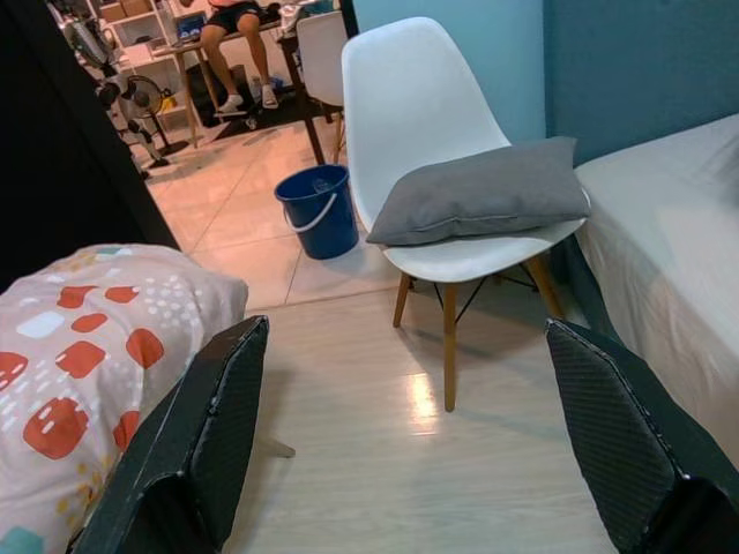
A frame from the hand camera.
Prompt: I want to know how far the point at <671, 166> is from the camera. (in cm)
Response: 93.8 centimeters

Prompt: closest to cam between the point at <148, 446> and the point at <368, 20>?
Response: the point at <148, 446>

Prompt: Need depth of the point at <335, 480> from the camera. (in cm)
Response: 98.8 centimeters

Prompt: Find the distance between the point at <274, 466> and the camera. (in cm)
Response: 104.8 centimeters

